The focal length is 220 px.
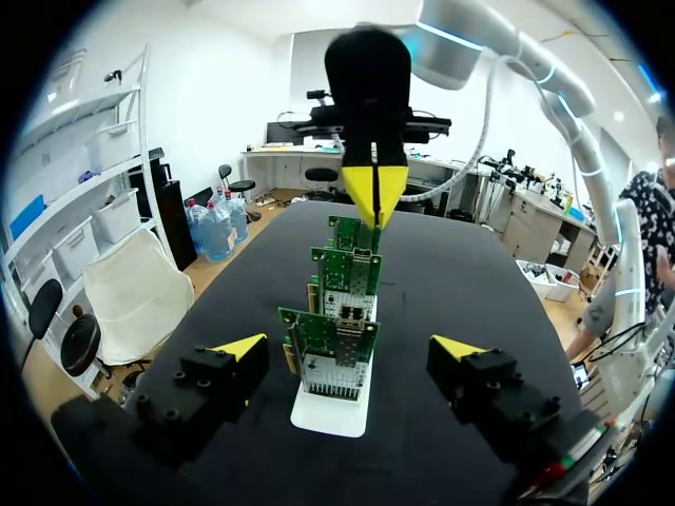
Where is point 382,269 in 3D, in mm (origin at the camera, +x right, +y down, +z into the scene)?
(68, 23, 431)

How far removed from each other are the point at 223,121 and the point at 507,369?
9.363 ft

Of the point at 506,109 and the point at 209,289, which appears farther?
the point at 506,109

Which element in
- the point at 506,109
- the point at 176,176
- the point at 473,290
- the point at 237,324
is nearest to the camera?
the point at 237,324

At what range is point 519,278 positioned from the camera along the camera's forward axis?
0.423 m

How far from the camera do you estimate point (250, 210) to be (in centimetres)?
256.9

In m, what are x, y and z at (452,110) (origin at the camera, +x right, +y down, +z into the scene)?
(1.368, -1.917, 2.169)

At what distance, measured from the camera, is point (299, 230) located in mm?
548

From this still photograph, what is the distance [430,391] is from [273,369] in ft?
0.646

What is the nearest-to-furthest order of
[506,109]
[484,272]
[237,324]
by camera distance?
1. [237,324]
2. [484,272]
3. [506,109]

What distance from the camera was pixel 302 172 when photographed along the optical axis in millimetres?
3105

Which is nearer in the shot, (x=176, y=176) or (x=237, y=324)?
(x=237, y=324)

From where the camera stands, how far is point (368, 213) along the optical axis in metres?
0.134

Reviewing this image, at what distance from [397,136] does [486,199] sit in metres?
2.725

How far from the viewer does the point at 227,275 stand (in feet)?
1.250

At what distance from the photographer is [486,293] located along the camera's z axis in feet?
1.243

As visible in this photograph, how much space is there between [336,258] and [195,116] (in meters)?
2.449

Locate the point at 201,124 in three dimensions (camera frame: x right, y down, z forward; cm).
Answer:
(-151.5, -138.3, 162.5)

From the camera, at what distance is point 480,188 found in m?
2.215

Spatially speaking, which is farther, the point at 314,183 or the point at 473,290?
the point at 314,183

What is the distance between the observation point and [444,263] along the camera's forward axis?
46.4cm

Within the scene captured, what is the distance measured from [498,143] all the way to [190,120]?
3656mm

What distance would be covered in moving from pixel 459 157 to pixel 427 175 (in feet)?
1.774
